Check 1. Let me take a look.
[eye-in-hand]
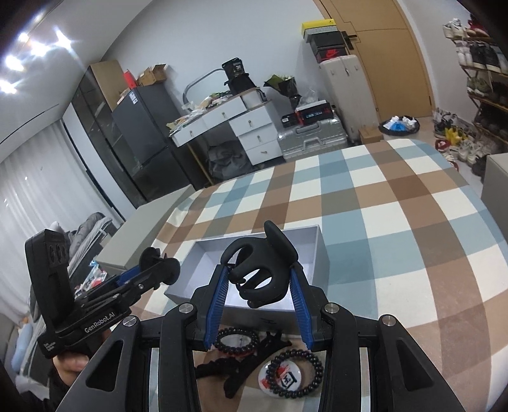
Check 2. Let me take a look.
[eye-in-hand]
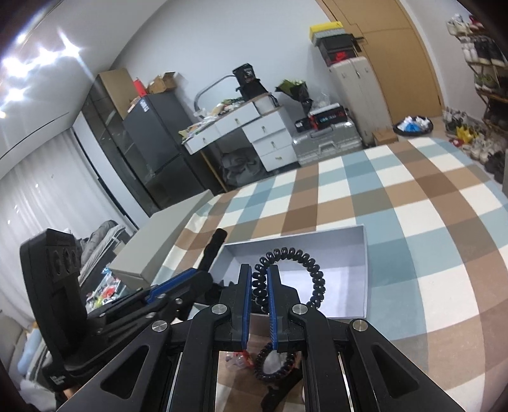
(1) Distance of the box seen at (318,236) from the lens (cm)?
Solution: around 19.8 cm
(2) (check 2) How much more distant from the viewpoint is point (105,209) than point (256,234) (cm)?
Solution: around 209.7 cm
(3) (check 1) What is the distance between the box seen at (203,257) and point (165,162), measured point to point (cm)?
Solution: around 192.7 cm
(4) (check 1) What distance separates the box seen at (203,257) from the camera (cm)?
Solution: around 28.5 cm
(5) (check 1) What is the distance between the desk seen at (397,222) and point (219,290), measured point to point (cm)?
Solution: around 24.8 cm
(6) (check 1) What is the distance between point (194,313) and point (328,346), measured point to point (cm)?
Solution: around 5.7 cm
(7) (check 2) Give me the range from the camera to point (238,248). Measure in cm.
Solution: around 25.6 cm
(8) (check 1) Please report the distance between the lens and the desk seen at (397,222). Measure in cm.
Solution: around 22.2 cm
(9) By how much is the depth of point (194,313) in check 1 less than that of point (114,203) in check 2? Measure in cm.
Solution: 249.1 cm
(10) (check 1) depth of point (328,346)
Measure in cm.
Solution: around 6.3 cm
